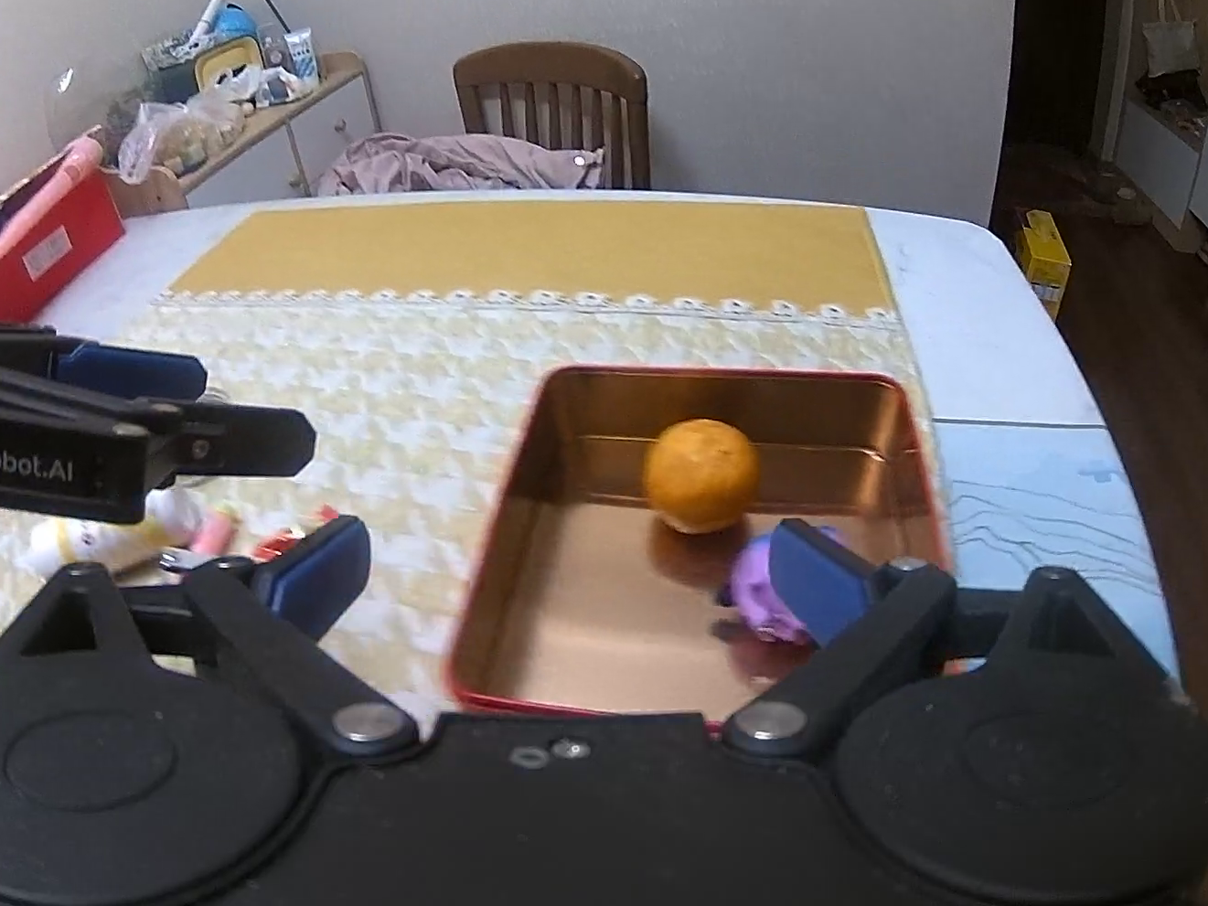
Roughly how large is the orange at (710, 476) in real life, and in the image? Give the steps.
True span ≈ 5.2 cm
Endpoints: (643, 476), (758, 476)
Apparent span = 758 - 643 = 115 px
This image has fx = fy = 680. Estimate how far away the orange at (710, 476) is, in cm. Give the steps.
Distance = focal length * true span / apparent span = 680 * 5.2 / 115 = 30.7 cm
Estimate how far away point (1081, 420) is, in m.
0.349
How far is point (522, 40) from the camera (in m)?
1.215
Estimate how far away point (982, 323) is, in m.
0.435
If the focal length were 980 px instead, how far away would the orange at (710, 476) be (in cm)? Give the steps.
Distance = focal length * true span / apparent span = 980 * 5.2 / 115 = 44.3 cm
